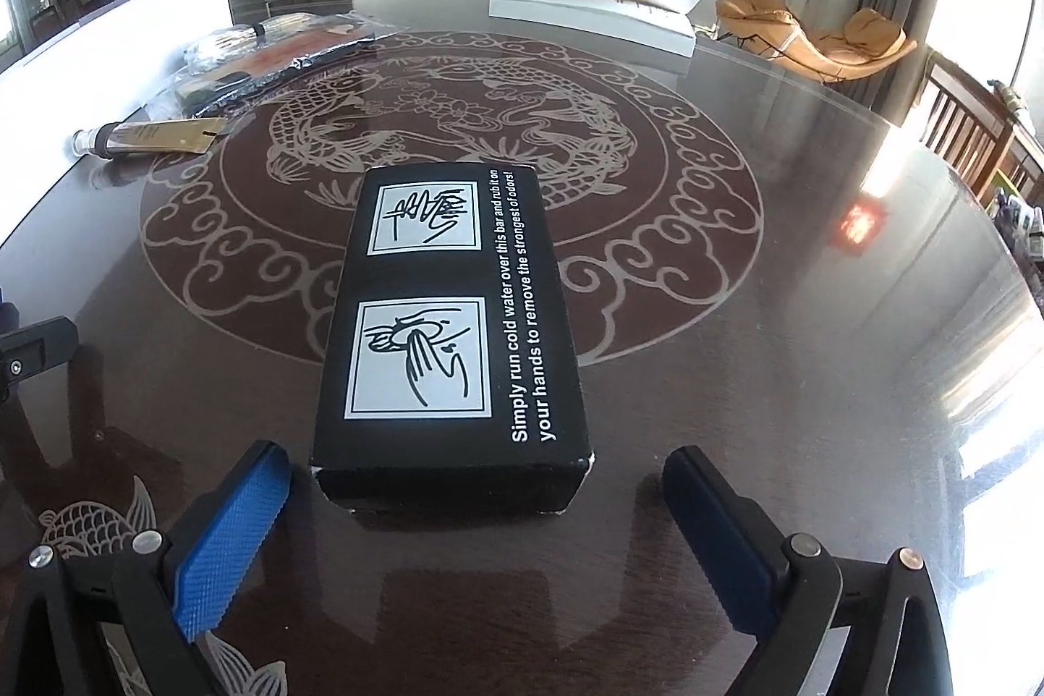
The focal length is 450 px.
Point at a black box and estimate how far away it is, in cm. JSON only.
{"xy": [451, 322], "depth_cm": 10.2}
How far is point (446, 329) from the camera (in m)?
0.10
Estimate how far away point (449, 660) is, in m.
0.09
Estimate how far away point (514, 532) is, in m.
0.11
